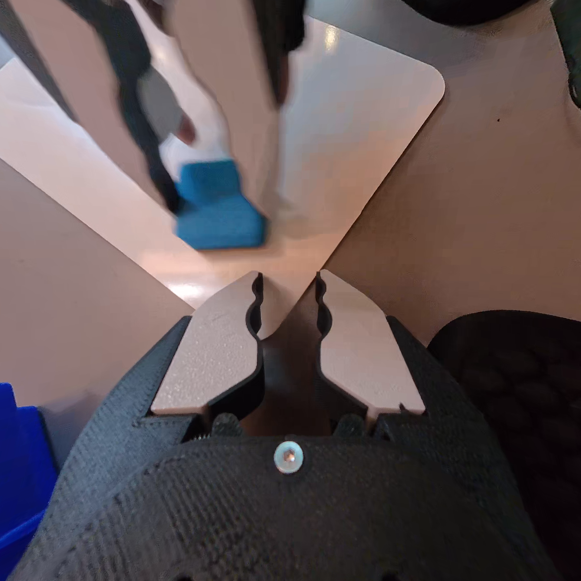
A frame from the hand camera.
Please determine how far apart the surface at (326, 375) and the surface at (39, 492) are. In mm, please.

150mm

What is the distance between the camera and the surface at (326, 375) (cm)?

7.1cm

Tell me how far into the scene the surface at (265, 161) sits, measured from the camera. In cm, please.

11.1cm

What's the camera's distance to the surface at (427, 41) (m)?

0.179m

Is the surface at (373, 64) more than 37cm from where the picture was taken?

no

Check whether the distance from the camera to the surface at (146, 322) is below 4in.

no

